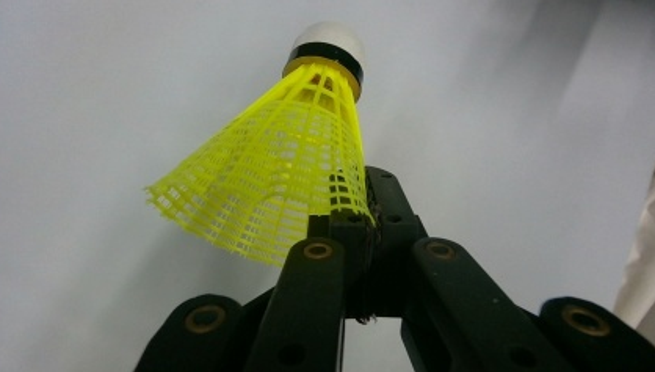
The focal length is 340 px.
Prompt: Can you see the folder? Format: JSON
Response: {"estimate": false}

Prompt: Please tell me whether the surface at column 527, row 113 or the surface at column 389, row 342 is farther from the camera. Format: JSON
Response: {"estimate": "surface at column 527, row 113"}

